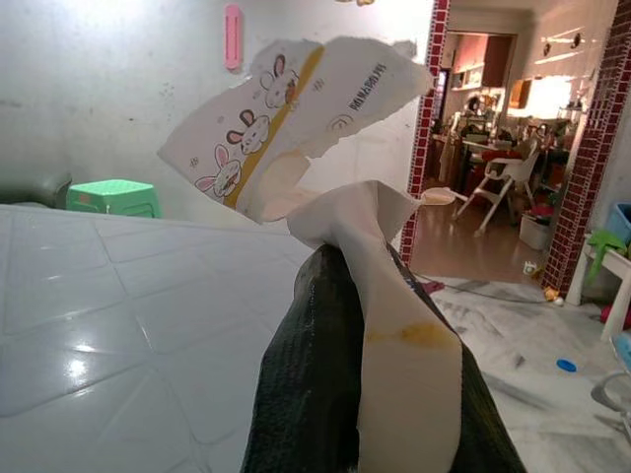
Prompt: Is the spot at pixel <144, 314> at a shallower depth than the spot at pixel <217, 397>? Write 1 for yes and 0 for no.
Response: 0

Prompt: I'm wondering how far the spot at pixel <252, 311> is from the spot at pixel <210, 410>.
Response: Approximately 15.3 centimeters

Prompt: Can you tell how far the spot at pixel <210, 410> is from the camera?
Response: Approximately 27.7 centimeters

